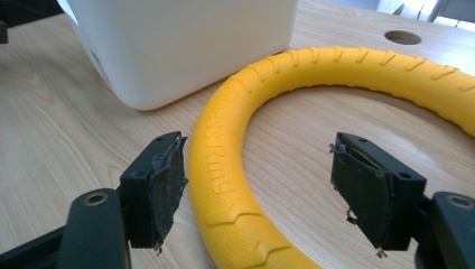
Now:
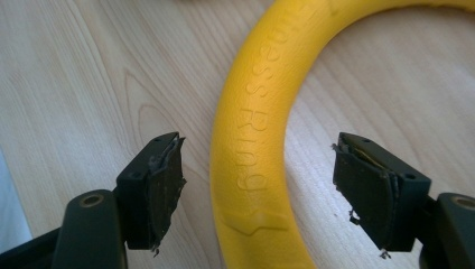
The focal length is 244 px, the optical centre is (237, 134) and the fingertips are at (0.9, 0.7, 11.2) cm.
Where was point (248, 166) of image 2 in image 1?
[219, 178]
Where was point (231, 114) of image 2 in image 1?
[199, 151]
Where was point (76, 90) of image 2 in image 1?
[63, 188]
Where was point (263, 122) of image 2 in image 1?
[222, 151]
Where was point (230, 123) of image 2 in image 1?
[199, 156]
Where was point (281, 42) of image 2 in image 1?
[222, 108]
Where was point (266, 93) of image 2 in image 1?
[219, 135]
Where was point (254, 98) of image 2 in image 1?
[212, 139]
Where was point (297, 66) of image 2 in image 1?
[236, 120]
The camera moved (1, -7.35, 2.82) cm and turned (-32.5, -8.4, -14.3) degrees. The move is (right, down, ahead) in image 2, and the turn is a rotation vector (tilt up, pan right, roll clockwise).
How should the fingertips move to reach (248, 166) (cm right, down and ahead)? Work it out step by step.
In image 1: (219, 178)
Lens distortion: small
Corrected for the turn = (219, 178) rotated by (32.5, 8.4, 14.3) degrees = (263, 34)
Shift in y = 34 - 166 = -132 px
Pixels from centre = 34 - 134 = -100 px
Depth = (focal length × move down - pixels from centre × move ahead) / shift = (244 × (-7.35) - (-100) × 2.82) / (-132) = (-1793.4 - (-282)) / (-132) = -1511.4 / (-132) = 11.5 cm
Right of the camera = (x - centre x) × depth / focal length = (248 - 237) × 11.5 / 244 = 0.5 cm
Down from the camera = (y - centre y) × depth / focal length = (166 - 134) × 11.5 / 244 = 1.5 cm
Offset = (right, down, depth) - fingertips = (0.5, 1.5, 11.5) - (0.9, 0.7, 11.2) = (-0.4, 0.8, 0.3) cm
Between the fingers? yes
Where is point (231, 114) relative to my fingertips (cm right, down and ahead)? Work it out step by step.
In image 1: (199, 151)
Lens distortion: small
Corrected for the turn = (199, 151) rotated by (32.5, 8.4, 14.3) degrees = (249, -4)
Shift in y = -4 - 114 = -118 px
Pixels from centre = -4 - 134 = -138 px
Depth = (focal length × move down - pixels from centre × move ahead) / shift = (244 × (-7.35) - (-138) × 2.82) / (-118) = (-1793.4 - (-389.16)) / (-118) = -1404.24 / (-118) = 11.9 cm
Right of the camera = (x - centre x) × depth / focal length = (231 - 237) × 11.9 / 244 = -0.3 cm
Down from the camera = (y - centre y) × depth / focal length = (114 - 134) × 11.9 / 244 = -1.0 cm
Offset = (right, down, depth) - fingertips = (-0.3, -1.0, 11.9) - (0.9, 0.7, 11.2) = (-1.2, -1.7, 0.7) cm
Between the fingers? maybe
